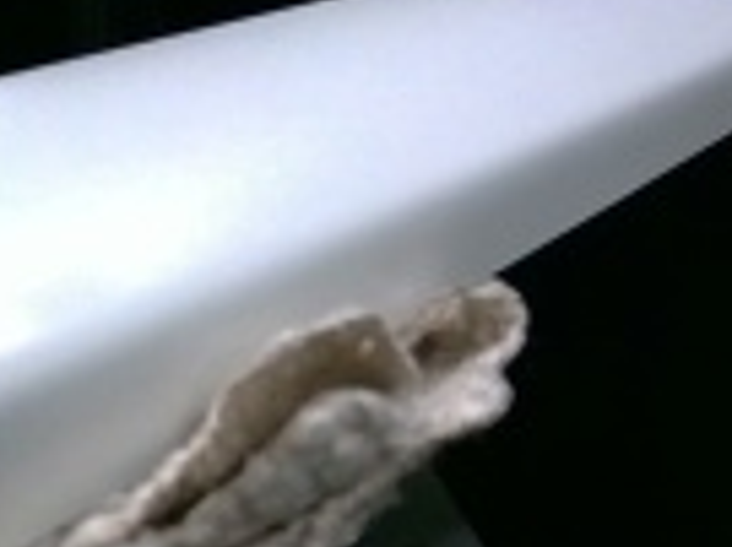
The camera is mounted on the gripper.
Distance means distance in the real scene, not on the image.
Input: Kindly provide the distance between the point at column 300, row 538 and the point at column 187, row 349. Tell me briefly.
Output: Approximately 1.5 cm.
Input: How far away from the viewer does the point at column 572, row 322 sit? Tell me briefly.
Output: 122.9 cm.
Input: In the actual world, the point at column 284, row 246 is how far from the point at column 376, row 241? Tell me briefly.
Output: ~0.7 cm
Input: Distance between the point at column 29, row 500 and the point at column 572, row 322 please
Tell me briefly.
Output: Looks like 119.1 cm.
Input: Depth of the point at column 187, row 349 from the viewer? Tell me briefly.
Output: Its depth is about 6.3 cm.
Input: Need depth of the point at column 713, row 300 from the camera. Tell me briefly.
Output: That's 114.6 cm.
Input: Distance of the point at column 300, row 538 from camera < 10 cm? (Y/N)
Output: Y.
